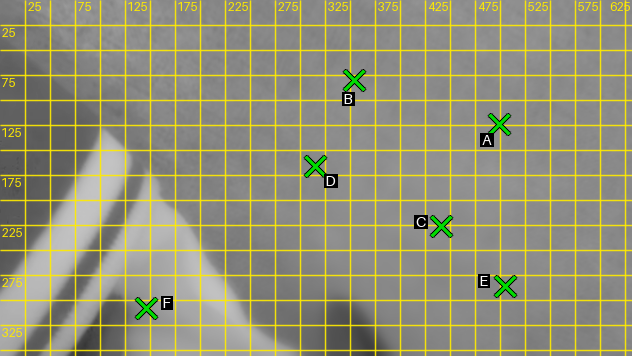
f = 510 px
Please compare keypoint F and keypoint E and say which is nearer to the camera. Keypoint F.
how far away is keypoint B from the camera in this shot About 5.3 inches.
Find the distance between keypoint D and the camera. About 4.9 inches.
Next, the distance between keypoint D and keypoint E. About 2.1 inches.
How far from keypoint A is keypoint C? About 1.3 inches.
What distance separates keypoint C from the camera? About 5.1 inches.
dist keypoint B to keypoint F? About 3.0 inches.
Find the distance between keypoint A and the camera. About 5.6 inches.
